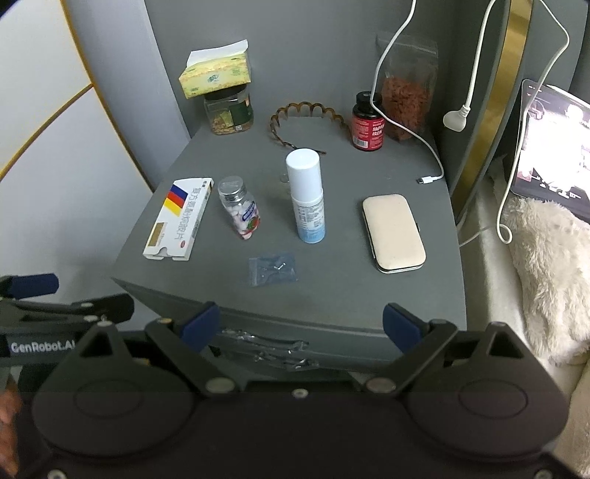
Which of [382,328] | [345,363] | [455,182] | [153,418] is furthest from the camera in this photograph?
[345,363]

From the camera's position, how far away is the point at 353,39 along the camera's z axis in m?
0.357

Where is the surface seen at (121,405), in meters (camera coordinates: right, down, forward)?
(-0.038, 0.034, 0.042)

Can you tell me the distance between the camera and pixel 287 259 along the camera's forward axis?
1.028ft

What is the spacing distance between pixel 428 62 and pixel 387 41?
0.279 feet

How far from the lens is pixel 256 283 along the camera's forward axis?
0.981 feet

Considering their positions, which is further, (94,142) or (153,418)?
(94,142)

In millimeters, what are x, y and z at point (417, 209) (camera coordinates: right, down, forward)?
(151, -46, 337)

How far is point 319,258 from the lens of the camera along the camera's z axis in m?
0.311

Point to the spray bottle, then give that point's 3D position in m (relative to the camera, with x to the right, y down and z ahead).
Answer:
[307, 195], at (0.005, -0.046, 0.260)

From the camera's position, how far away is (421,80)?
32.6 cm

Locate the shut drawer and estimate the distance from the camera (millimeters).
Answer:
(266, 341), 370 millimeters

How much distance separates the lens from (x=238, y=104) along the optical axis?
1.409 ft

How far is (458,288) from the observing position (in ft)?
0.888

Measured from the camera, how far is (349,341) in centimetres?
30.3

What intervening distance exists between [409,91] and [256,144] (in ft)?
0.866

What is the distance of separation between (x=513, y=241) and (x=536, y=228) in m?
0.038

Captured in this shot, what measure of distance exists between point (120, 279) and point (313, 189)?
0.910 feet

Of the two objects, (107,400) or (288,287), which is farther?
(288,287)
